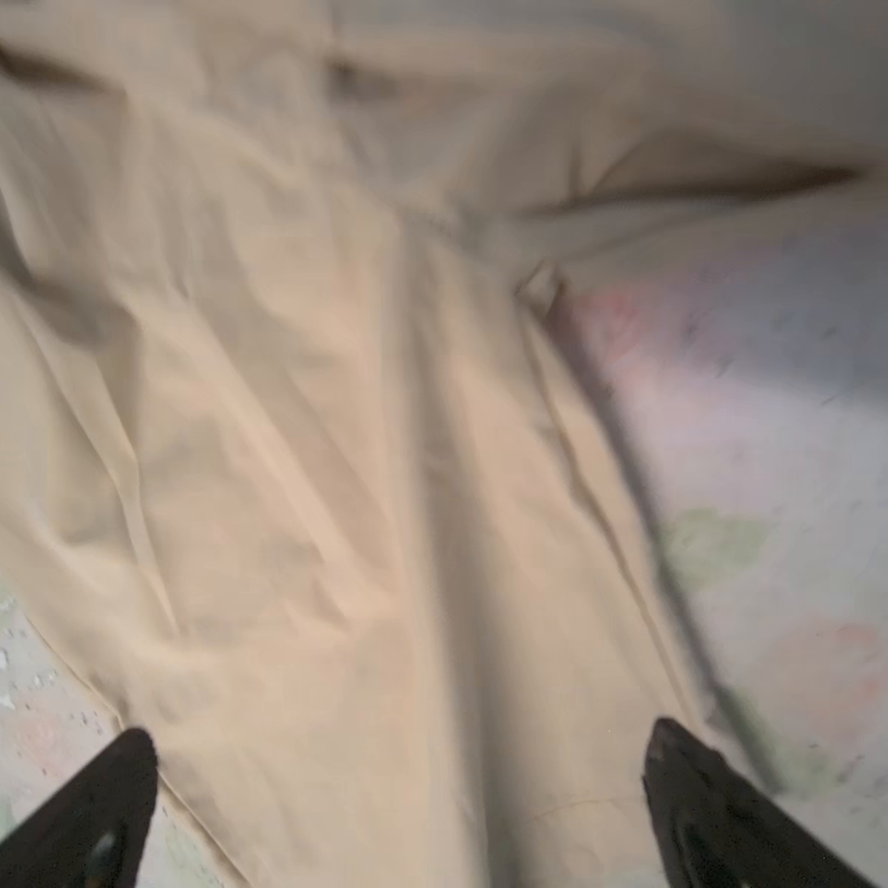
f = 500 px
<question>what's the forward distance to the beige cloth @ (x=199, y=229) from the fingertips along the approach axis
Give it in cm.</question>
<answer>19.0 centimeters</answer>
<question>The beige cloth @ (x=199, y=229) is to the right of the end effector, true? Yes or no?</question>
<answer>no</answer>
